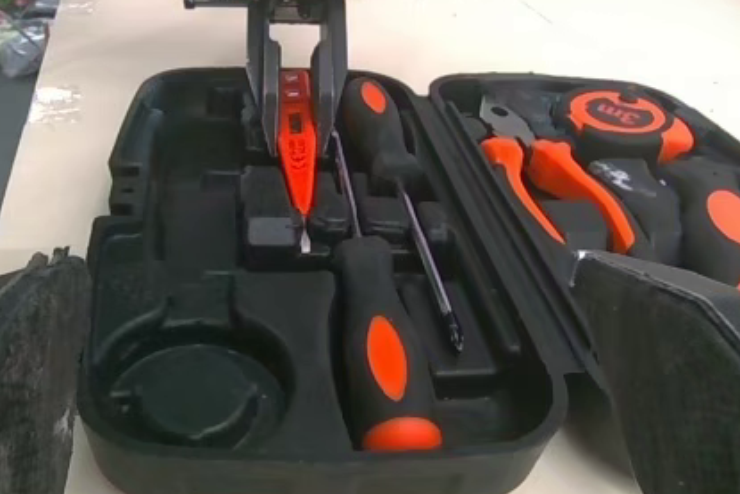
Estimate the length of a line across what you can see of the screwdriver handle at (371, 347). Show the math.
Physical span ≈ 2.4 cm
Endpoints: (344, 352), (416, 339)
Span in pixels = √((416 - 344)² + (352 - 339)²) = 73 px
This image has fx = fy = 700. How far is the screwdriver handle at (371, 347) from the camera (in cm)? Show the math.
Depth = focal length · physical span / span in pixels = 700 · 2.4 / 73 = 23.0 cm
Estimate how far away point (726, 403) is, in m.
0.066
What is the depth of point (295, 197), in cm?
29.5
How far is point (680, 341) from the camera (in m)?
0.074
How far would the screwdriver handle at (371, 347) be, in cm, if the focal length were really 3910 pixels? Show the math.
Depth = focal length · physical span / span in pixels = 3910 · 2.4 / 73 = 128.5 cm
